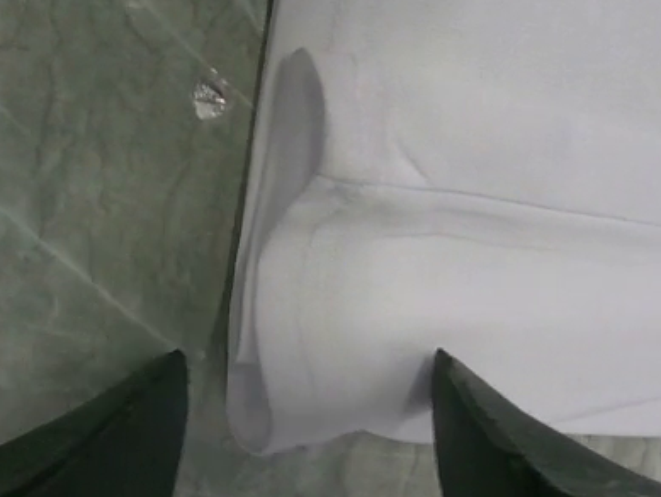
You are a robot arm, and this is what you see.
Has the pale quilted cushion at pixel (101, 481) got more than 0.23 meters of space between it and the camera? I don't see the pale quilted cushion anywhere in the frame.
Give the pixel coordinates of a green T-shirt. I can't spot any green T-shirt.
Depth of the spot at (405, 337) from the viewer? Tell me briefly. The depth is 0.161 meters.
